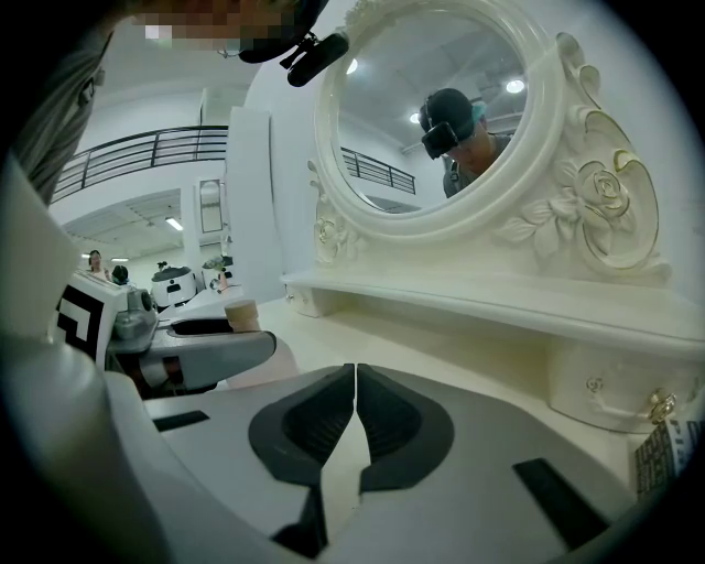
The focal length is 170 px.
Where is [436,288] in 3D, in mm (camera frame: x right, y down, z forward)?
(84, 5, 160)

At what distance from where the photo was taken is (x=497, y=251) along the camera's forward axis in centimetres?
17.1

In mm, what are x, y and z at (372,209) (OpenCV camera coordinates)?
(36, -143, 309)

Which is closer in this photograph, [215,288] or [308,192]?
[308,192]

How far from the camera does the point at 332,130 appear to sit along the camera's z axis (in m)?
0.364

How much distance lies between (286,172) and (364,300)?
699 millimetres

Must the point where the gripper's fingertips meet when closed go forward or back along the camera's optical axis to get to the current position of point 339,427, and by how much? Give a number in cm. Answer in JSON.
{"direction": "back", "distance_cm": 2.5}

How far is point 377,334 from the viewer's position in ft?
0.882

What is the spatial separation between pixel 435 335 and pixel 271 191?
103.1 cm

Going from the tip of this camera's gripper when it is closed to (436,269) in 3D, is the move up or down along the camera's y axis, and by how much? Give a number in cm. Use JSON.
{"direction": "up", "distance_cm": 7.4}

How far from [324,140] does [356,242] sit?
1.017 feet

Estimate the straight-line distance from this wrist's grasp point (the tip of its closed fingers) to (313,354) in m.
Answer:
0.152

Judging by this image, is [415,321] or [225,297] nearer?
[415,321]

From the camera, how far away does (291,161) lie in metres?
0.593

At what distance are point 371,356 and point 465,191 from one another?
0.823ft

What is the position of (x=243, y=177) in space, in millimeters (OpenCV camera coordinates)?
(-594, -566, 709)

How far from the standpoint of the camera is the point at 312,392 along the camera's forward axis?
0.221ft

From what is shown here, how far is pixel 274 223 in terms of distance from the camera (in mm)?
855

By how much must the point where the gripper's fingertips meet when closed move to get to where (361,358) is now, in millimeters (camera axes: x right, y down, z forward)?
(17, 50, 108)

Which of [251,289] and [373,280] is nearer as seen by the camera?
[373,280]

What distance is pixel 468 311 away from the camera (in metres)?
0.112

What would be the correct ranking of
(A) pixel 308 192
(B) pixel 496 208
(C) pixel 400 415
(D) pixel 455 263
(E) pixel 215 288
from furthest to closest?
(E) pixel 215 288
(A) pixel 308 192
(D) pixel 455 263
(B) pixel 496 208
(C) pixel 400 415

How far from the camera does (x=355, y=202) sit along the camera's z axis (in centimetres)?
33.0

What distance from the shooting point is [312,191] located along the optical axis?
45.3cm

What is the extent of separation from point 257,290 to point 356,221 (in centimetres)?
74.4

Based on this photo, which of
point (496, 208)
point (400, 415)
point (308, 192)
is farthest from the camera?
point (308, 192)

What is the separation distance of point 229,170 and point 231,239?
38.1 cm
